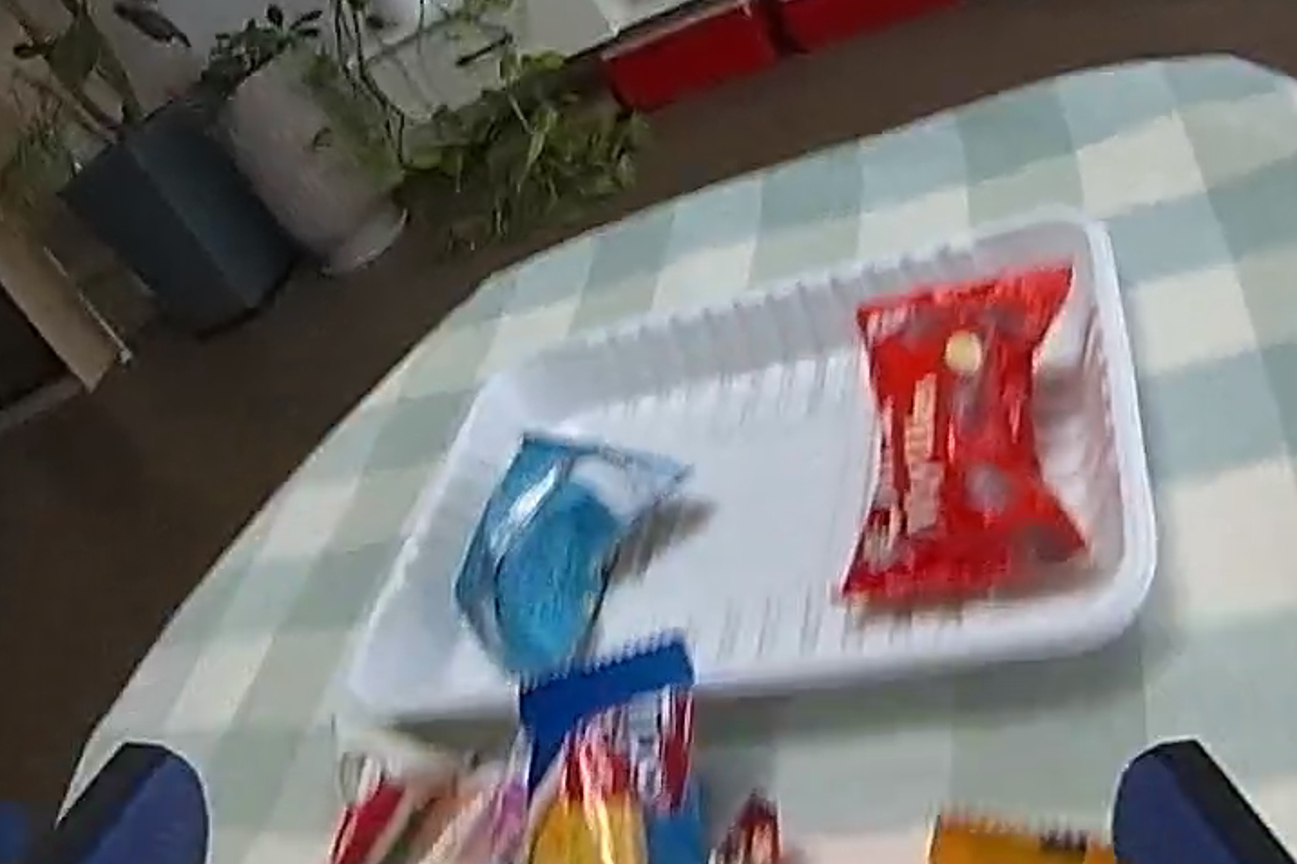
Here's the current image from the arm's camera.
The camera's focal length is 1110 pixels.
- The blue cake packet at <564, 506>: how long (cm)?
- 8.2 centimeters
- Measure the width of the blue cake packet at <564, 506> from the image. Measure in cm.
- 4.9 centimeters
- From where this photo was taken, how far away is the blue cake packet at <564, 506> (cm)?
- 37.8 centimeters
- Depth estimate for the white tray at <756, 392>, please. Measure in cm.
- 44.4 centimeters
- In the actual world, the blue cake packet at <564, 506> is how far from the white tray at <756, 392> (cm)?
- 10.5 centimeters
